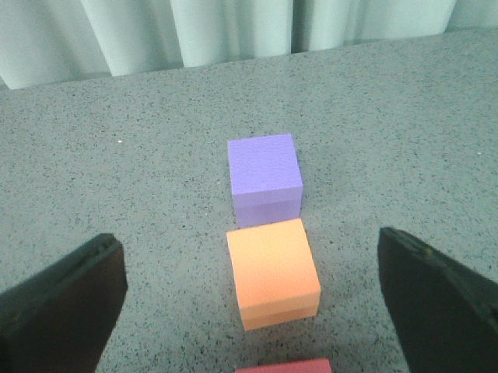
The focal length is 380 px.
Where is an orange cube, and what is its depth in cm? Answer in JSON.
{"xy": [277, 284], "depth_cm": 27.2}
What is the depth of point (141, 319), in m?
0.321
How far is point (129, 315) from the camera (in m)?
0.323
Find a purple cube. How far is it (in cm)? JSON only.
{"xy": [265, 175], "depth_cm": 32.8}
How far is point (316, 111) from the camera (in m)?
0.453
